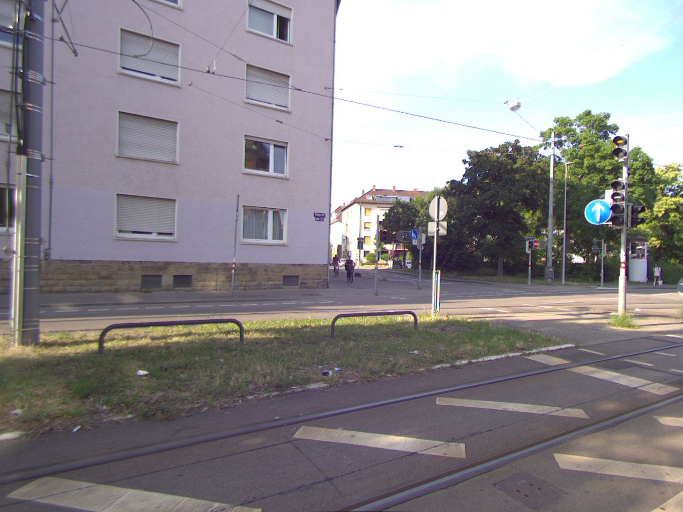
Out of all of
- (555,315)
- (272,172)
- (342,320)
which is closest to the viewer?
(342,320)

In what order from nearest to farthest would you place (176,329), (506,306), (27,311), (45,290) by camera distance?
1. (27,311)
2. (176,329)
3. (506,306)
4. (45,290)

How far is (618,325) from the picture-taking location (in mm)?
9373

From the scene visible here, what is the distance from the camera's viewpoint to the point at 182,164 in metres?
16.9

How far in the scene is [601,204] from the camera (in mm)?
10153

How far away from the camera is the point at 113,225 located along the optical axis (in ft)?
51.9

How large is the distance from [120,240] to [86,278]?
169cm

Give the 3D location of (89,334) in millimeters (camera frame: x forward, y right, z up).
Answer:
(7463, -4297, -1290)

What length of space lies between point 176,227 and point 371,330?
38.3ft

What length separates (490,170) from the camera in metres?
33.7

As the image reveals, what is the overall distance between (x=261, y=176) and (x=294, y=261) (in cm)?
385

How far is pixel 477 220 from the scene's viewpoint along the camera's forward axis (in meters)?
33.8

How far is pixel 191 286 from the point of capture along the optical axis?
17038 mm

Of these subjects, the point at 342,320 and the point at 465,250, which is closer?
the point at 342,320

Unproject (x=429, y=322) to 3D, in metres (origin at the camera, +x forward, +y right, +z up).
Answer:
(9.16, 1.96, -1.42)

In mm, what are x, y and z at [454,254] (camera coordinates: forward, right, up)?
(41447, 11394, 84)

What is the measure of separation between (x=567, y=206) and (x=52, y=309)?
33328 millimetres

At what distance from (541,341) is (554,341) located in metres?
0.23

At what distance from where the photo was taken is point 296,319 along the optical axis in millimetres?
8907

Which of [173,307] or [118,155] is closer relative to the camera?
[173,307]

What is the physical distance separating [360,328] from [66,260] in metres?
12.3

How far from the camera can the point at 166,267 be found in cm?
1664

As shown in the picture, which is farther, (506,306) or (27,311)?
(506,306)
